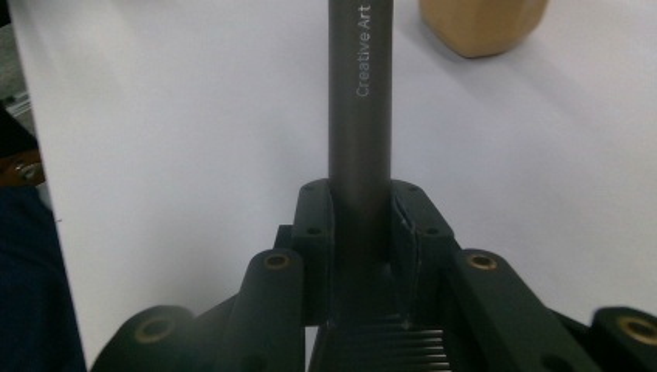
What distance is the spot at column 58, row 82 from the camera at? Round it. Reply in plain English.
From the look of it, the spot at column 58, row 82 is 27 cm from the camera.
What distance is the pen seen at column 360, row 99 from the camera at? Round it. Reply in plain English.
From the look of it, the pen seen at column 360, row 99 is 8 cm from the camera.
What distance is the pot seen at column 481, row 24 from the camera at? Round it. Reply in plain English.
From the look of it, the pot seen at column 481, row 24 is 21 cm from the camera.
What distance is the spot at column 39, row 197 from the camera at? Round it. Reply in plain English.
From the look of it, the spot at column 39, row 197 is 34 cm from the camera.
